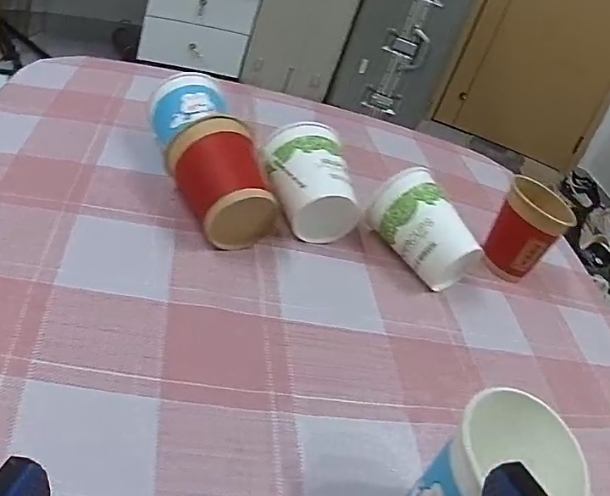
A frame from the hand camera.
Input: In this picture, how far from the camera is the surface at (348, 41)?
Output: Roughly 1661 millimetres.
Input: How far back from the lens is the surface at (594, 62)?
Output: About 2277 millimetres.
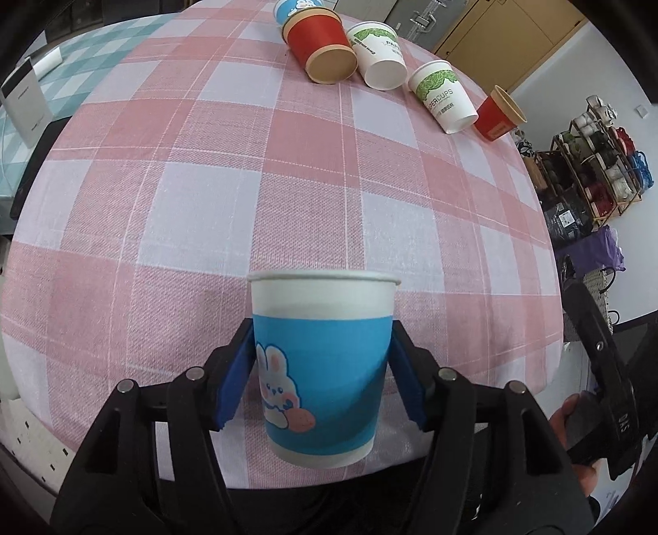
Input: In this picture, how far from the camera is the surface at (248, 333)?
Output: Roughly 102 millimetres.
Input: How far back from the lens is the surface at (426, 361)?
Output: About 82 millimetres.
